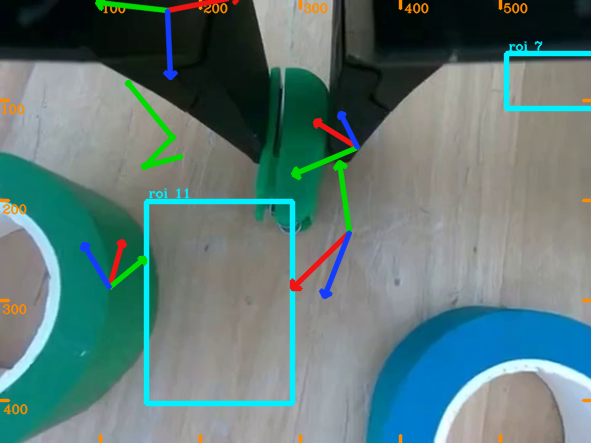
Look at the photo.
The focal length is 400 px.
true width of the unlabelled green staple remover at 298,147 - 0.6 inches
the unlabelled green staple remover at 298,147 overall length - 1.5 inches
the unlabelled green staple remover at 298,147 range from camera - 3.5 inches
